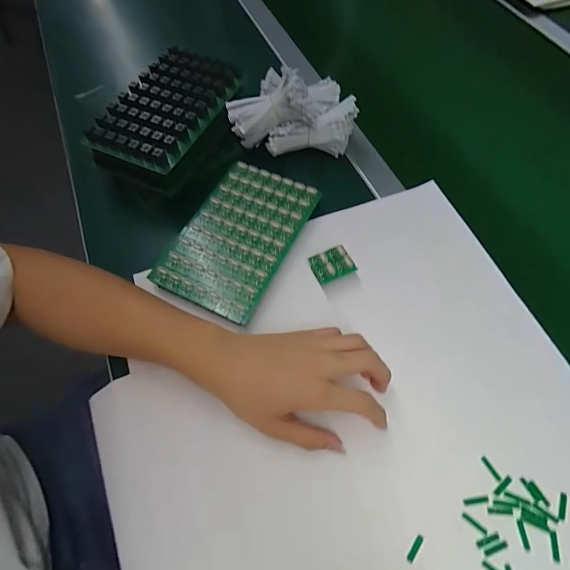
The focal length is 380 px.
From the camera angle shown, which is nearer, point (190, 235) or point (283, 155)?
point (190, 235)

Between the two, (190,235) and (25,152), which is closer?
(190,235)

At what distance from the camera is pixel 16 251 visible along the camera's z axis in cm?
37.0

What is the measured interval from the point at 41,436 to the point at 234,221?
1.264 feet

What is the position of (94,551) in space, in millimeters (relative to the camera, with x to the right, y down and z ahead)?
(-226, 317, 446)

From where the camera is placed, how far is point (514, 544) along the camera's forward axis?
0.30m

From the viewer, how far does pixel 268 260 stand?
40.6 cm

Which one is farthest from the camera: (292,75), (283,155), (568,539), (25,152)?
(25,152)

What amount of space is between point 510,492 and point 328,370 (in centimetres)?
18.3

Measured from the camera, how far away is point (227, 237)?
42.3 cm

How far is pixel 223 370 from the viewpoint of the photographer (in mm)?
311

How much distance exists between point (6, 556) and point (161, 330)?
0.837 feet

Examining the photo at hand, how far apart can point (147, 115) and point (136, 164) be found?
5.9 cm

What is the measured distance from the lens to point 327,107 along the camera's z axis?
492 millimetres

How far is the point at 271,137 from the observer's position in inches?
18.36

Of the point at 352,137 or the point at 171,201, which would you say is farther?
the point at 352,137

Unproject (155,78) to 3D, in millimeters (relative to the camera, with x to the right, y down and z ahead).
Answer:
(-158, -253, 461)

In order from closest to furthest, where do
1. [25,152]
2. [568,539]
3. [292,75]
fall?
[568,539]
[292,75]
[25,152]

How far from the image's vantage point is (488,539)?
29.8 centimetres

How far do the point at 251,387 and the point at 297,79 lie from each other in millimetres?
341

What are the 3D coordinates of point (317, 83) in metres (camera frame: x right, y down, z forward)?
(0.043, -0.269, 0.501)

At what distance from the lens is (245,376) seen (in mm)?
305

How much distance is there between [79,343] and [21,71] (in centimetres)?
57.4
